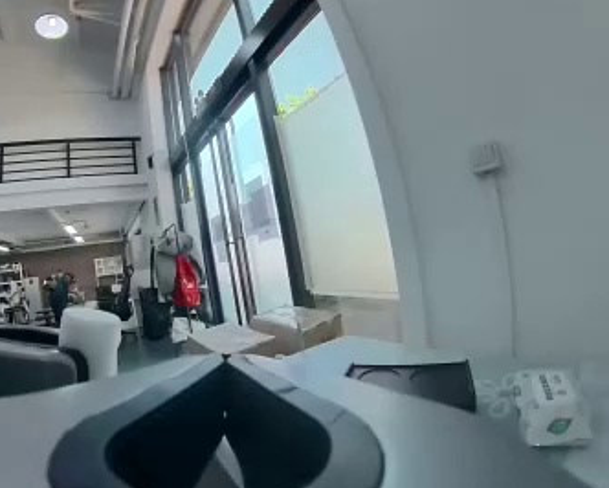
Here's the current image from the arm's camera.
pixel (327, 281) camera distance: 1.81 metres
distance to pixel (259, 230) minus distance to pixel (327, 270): 0.46 metres
depth reading for pixel (248, 268): 2.49 metres
camera-nearest of pixel (147, 197) and pixel (259, 336): pixel (259, 336)
pixel (307, 169) camera depth: 1.78 metres
Distance (pixel (327, 281), pixel (327, 270)): 0.07 metres
pixel (259, 336)–pixel (248, 268) distance: 1.28 metres
